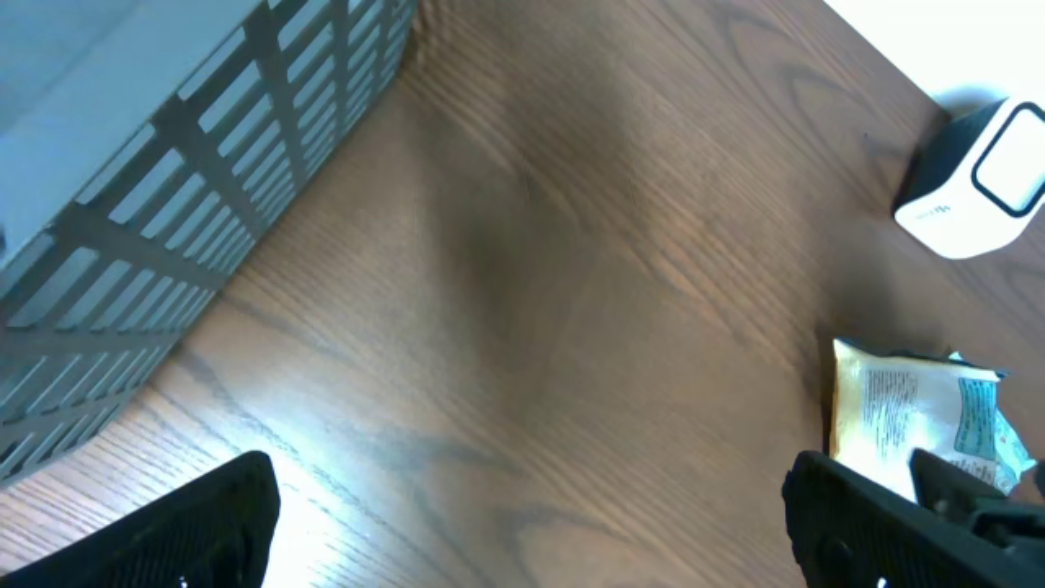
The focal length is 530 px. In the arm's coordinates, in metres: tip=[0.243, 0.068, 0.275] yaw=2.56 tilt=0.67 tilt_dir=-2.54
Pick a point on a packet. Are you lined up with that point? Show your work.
Packet: at (911, 400)
Going straight down, the gripper lands at: (404, 403)
Gap right in the picture ≈ 0.390 m
Gap up in the picture ≈ 0.004 m
Picture right, in the arm's axes = (cos(yaw), sin(yaw)) = (cos(2.56), sin(2.56)) = (-0.836, 0.549)
Picture up, in the arm's axes = (-sin(yaw), cos(yaw)) = (-0.549, -0.836)
Move = gap right × picture right + gap up × picture up = 0.390 × (-0.836, 0.549) + 0.004 × (-0.549, -0.836) = (-0.328, 0.211) m
Goal = tip + move = (0.243, 0.068) + (-0.328, 0.211) = (-0.085, 0.279) m
Length of the move = √((-0.328)² + 0.211²) = 0.390 m
Lined up (within 0.02 m)? 0.390 ≥ 0.02, so no
